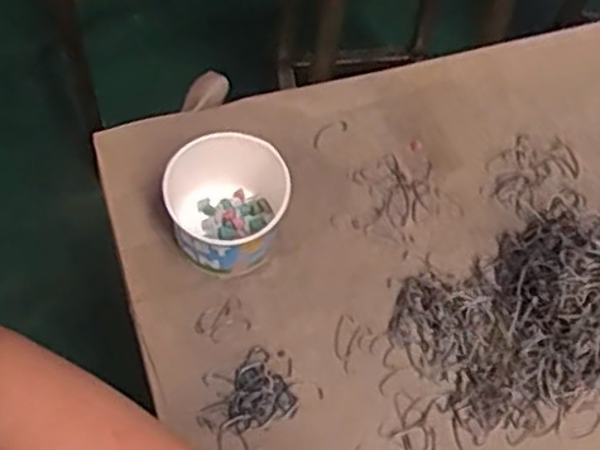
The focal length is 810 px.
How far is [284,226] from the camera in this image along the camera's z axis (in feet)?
2.153

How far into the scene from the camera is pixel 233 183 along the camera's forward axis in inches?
25.83

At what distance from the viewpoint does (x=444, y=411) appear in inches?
23.71

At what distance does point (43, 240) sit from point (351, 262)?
104.8 cm

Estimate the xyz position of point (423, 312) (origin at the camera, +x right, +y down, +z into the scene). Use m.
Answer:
(0.094, 0.067, 0.634)

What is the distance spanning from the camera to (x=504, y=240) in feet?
2.207

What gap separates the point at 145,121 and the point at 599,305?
39.4 cm

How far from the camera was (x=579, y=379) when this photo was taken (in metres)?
0.613

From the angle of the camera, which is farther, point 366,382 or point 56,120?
point 56,120

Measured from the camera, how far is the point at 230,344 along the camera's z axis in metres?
0.616

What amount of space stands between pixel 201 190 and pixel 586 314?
30.0cm

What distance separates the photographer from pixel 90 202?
5.011 ft

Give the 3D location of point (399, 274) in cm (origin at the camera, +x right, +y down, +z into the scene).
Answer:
(7.8, 3.9, 65.2)

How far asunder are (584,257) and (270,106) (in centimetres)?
28.2

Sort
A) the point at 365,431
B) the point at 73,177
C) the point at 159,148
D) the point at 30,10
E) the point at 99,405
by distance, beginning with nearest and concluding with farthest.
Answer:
the point at 99,405 < the point at 365,431 < the point at 159,148 < the point at 73,177 < the point at 30,10

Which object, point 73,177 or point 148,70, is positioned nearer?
point 73,177

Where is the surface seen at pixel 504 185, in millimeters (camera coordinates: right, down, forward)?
(171, -34, 702)

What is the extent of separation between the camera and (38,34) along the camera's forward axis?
171.3 centimetres

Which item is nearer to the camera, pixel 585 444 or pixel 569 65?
pixel 585 444

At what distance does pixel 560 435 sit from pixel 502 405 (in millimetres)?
44

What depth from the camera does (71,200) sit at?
1529mm

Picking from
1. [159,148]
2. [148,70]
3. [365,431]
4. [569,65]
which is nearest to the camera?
[365,431]
